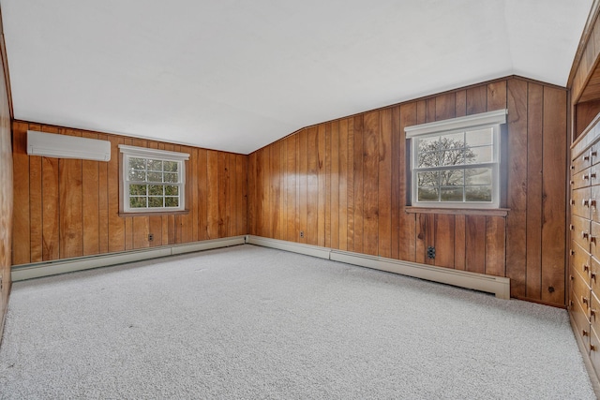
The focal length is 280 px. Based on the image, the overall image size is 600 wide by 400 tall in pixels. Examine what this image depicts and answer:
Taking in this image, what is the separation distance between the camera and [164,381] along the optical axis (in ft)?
4.83

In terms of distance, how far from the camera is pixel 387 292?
2883 mm

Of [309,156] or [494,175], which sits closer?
[494,175]

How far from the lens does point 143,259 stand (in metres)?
4.32

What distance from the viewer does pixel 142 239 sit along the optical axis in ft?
14.2

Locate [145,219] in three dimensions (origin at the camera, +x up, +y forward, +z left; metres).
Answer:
(-0.31, 4.37, 2.44)

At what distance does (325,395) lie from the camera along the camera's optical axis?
1.37 metres

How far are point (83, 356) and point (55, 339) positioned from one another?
41 cm

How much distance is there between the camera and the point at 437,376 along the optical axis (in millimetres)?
1535

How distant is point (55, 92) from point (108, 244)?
6.93ft

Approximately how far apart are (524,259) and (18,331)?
14.1ft

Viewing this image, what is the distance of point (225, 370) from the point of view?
5.15ft

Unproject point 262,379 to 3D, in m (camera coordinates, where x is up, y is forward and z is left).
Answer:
(-0.97, 1.49, 0.20)

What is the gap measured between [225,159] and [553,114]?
478 cm

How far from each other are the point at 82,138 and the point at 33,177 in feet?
2.35

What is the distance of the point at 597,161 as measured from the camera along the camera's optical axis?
1462 millimetres

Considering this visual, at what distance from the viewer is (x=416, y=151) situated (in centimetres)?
342

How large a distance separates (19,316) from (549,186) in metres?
4.74

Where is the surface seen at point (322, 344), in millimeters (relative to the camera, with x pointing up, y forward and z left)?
(-971, 1855, -148)

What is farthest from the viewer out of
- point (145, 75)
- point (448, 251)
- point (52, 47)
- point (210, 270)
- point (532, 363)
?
point (210, 270)

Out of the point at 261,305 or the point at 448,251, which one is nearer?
the point at 261,305

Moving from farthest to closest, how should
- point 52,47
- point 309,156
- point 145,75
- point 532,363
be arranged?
1. point 309,156
2. point 145,75
3. point 52,47
4. point 532,363

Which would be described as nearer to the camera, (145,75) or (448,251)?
(145,75)
